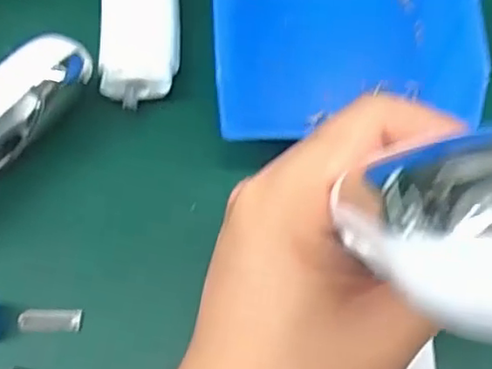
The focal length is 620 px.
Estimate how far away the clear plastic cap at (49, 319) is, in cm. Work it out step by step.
Opposite edges: (16, 320), (82, 321)
True size ≈ 3.1 cm
Apparent size = √((82 - 16)² + (321 - 320)²) = 66 px
Depth = focal length · true size / apparent size = 620 · 3.1 / 66 = 29.1 cm
